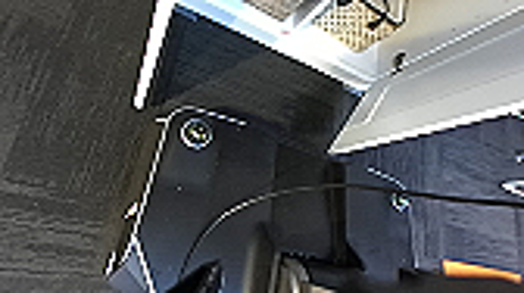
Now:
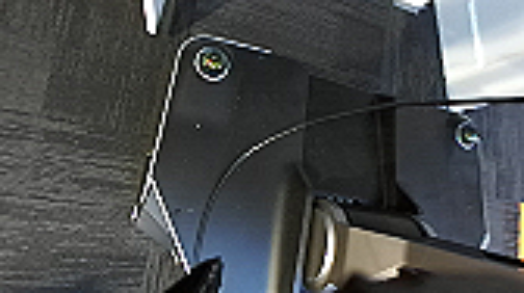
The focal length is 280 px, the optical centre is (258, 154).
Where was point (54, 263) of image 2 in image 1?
out of view
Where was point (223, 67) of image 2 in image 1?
[205, 136]
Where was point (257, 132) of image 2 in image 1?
[232, 195]
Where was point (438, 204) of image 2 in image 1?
[380, 259]
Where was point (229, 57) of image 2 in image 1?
[211, 128]
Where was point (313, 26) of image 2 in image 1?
[276, 102]
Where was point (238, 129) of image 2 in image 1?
[216, 191]
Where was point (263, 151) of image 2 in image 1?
[236, 211]
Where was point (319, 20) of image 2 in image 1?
[281, 97]
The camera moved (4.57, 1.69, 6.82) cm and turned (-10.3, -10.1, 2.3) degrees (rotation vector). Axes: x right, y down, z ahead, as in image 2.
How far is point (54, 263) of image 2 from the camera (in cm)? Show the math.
Match in image 1: out of view, so can't triangulate
Depth ≈ 63.3 cm
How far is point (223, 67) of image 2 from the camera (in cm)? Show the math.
Match in image 1: (205, 136)
Lens distortion: small
Without the rotation = (205, 136) rotated by (10.3, 10.1, -2.3) degrees = (253, 86)
Shift in x = 253 − 223 = 30 px
Pixels from centre = 253 − 258 = -5 px
Depth = (focal length × move right − pixels from centre × move ahead) ÷ shift = (280 × 4.57 − (-5) × 6.82) ÷ 30 = (1279.6 − (-34.1)) ÷ 30 = 1313.7 ÷ 30 = 43.8 cm
